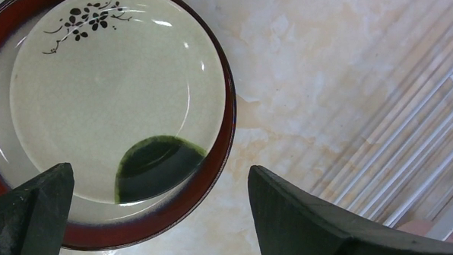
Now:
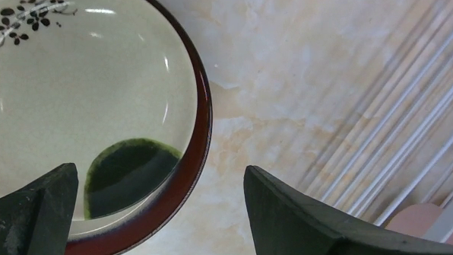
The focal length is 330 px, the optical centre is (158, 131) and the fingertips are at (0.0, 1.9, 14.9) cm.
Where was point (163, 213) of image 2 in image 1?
[181, 210]
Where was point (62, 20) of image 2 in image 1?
[118, 24]
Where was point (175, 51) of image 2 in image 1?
[210, 60]
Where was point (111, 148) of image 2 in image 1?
[144, 141]
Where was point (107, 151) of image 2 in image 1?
[140, 144]
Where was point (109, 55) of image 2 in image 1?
[152, 58]
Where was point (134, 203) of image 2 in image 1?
[157, 194]
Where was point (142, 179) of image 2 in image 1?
[168, 172]
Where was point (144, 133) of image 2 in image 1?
[174, 131]
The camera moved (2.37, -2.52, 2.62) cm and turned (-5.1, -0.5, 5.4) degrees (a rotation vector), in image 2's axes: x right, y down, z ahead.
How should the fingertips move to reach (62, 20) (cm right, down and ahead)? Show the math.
Match in image 1: (118, 24)
Lens distortion: small
Without the rotation = (118, 24) rotated by (5.1, 0.5, -5.4) degrees = (108, -5)
Parallax in x = 108 − 62 = 46 px
Pixels from centre = 108 − 158 = -50 px
Depth = (focal length × move right − pixels from centre × move ahead) ÷ parallax = (330 × 2.37 − (-50) × 2.62) ÷ 46 = (782.1 − (-131)) ÷ 46 = 913.1 ÷ 46 = 19.9 cm
Right of the camera = (x − centre x) × depth ÷ focal length = (62 − 158) × 19.9 ÷ 330 = -5.8 cm
Down from the camera = (y − centre y) × depth ÷ focal length = (20 − 131) × 19.9 ÷ 330 = -6.7 cm
From the fingertips = (right, down, depth) − fingertips = (-5.8, -6.7, 19.9) − (0.0, 1.9, 14.9) = (-5.8, -8.6, 5.0) cm
Is that point where the fingertips would close? no
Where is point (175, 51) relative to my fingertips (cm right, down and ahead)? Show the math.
Match in image 1: (210, 60)
Lens distortion: small
Without the rotation = (210, 60) rotated by (5.1, 0.5, -5.4) degrees = (206, 24)
Parallax in x = 206 − 175 = 31 px
Pixels from centre = 206 − 158 = 48 px
Depth = (focal length × move right − pixels from centre × move ahead) ÷ parallax = (330 × 2.37 − 48 × 2.62) ÷ 31 = (782.1 − 125.76) ÷ 31 = 656.34 ÷ 31 = 21.2 cm
Right of the camera = (x − centre x) × depth ÷ focal length = (175 − 158) × 21.2 ÷ 330 = 1.1 cm
Down from the camera = (y − centre y) × depth ÷ focal length = (51 − 131) × 21.2 ÷ 330 = -5.1 cm
From the fingertips = (right, down, depth) − fingertips = (1.1, -5.1, 21.2) − (0.0, 1.9, 14.9) = (1.1, -7.0, 6.3) cm
Is that point where the fingertips would close? no
